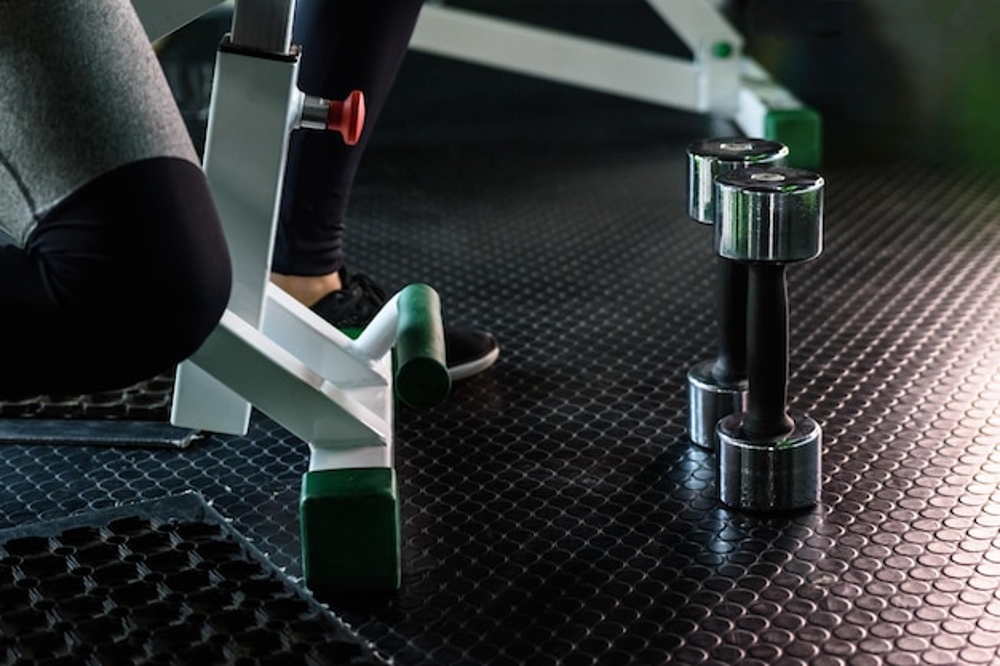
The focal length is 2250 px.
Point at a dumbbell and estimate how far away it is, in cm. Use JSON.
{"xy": [767, 249], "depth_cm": 152.4}
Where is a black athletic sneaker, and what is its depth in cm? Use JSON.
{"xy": [369, 304], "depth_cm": 184.9}
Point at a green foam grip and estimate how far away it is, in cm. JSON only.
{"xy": [420, 348], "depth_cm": 145.8}
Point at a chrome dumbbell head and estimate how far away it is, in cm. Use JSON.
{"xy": [769, 214], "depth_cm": 151.8}
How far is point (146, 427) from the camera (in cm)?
176.4
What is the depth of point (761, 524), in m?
1.575
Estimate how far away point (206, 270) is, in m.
1.369
